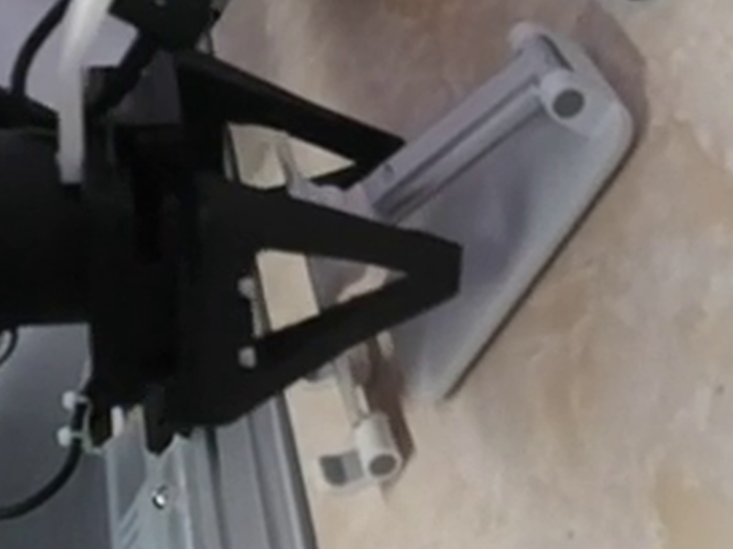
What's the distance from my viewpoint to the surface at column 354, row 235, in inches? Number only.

14.2

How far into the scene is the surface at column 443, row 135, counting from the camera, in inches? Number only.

15.4

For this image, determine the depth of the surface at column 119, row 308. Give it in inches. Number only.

13.9

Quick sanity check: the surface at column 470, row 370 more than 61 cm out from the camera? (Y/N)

N

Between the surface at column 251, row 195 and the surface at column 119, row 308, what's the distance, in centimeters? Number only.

4.6

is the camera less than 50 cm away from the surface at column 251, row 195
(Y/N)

Y

